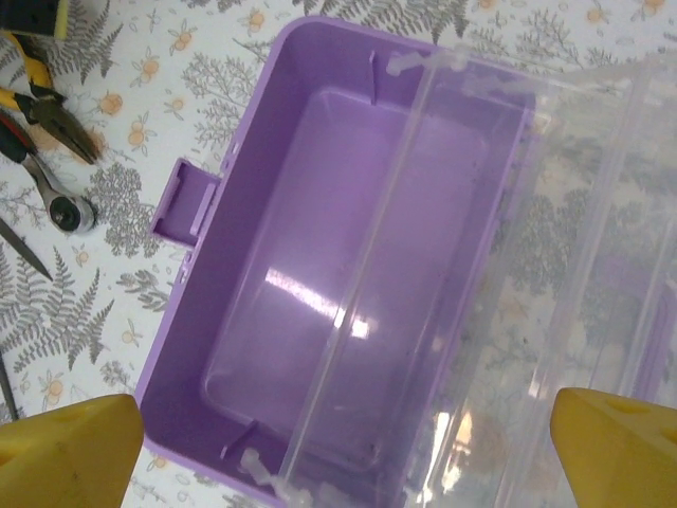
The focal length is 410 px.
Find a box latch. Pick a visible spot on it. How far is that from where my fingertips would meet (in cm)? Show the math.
Where the fingertips would meet: at (346, 411), depth ≈ 9.3 cm
Box latch: at (188, 201), depth ≈ 24.6 cm
Ahead = object depth - fingertip depth = 24.6 - 9.3 = 15.3 cm
Right of the fingertips ≈ -9.2 cm
Down from the fingertips ≈ -6.7 cm
Straight-line distance = √(ahead² + right² + down²) = √(15.3² + (-9.2)² + (-6.7)²) = 19.1 cm
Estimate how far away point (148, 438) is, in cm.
22.0
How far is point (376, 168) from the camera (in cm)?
30.0
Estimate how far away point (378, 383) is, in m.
0.280
